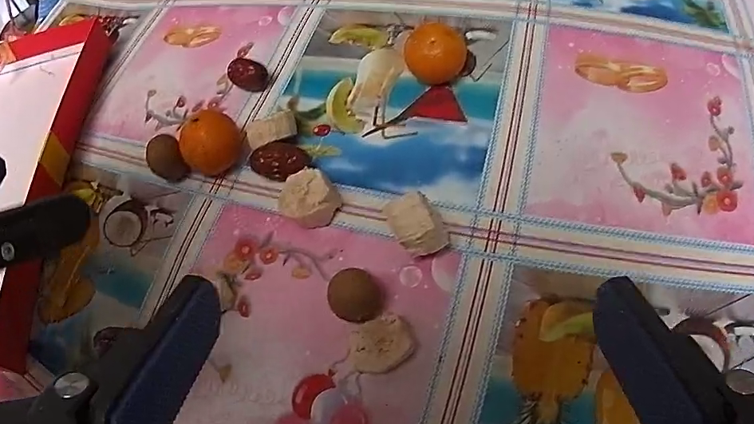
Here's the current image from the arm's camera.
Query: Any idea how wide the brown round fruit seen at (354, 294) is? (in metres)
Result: 0.022 m
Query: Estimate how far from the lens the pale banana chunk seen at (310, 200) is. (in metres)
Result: 0.216 m
